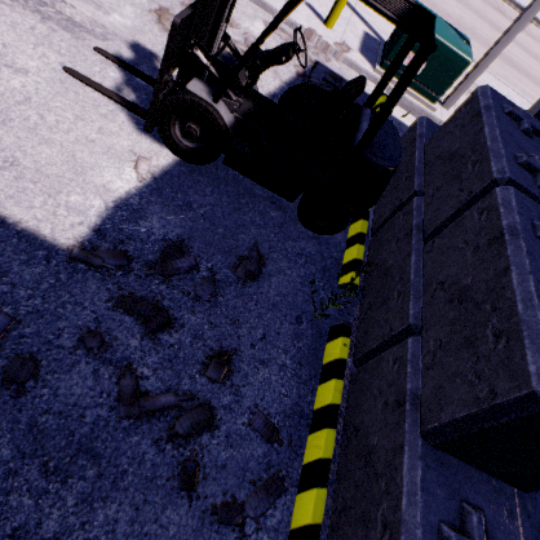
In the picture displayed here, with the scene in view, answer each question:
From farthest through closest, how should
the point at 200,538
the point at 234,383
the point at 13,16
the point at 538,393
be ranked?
the point at 13,16 > the point at 234,383 > the point at 200,538 > the point at 538,393

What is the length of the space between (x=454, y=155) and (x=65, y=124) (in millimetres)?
3994

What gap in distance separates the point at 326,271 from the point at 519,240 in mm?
2080

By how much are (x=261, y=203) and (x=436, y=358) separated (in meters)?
2.63

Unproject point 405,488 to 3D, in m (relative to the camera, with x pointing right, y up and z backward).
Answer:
(0.87, -1.41, -2.63)

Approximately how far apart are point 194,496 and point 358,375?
1.83 meters

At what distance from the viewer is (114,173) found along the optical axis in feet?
13.4

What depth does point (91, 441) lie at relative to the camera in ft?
8.95

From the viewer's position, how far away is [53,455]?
8.52 feet

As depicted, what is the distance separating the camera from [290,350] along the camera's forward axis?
12.6ft

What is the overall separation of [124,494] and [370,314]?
2.78 meters

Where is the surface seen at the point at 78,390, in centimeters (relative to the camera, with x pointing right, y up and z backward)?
(-134, -85, -286)

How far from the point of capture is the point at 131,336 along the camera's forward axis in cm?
324

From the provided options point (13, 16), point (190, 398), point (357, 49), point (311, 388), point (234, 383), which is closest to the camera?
point (190, 398)

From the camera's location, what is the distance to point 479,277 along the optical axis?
301cm

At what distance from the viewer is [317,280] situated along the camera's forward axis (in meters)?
4.50

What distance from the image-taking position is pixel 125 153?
429 cm

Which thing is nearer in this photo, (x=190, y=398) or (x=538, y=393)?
(x=538, y=393)

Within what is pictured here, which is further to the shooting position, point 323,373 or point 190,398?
point 323,373

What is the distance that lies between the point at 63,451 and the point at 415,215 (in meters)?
3.91

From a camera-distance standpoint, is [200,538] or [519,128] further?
[519,128]

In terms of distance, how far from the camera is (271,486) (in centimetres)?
309

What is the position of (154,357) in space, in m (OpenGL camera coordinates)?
(-0.91, -0.69, -3.23)
